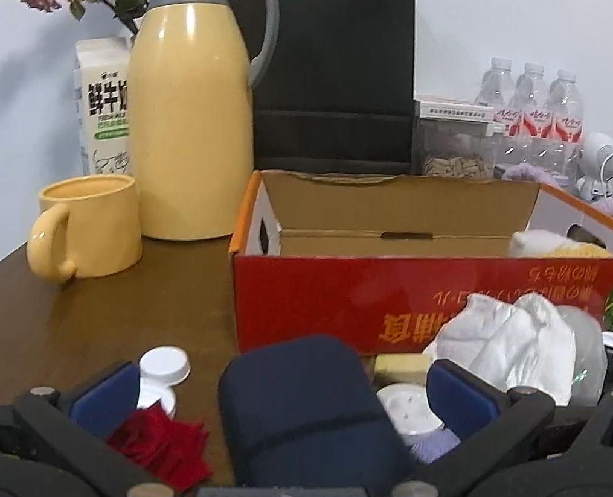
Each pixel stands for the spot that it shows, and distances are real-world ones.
Straight-line distance, pixel (303, 429) to pixel (148, 462): 6.4 centimeters.
From the lens, pixel (551, 225) is about 43.8 centimeters away.
Judging by eye, pixel (264, 264) is 24.4 centimeters from the camera.
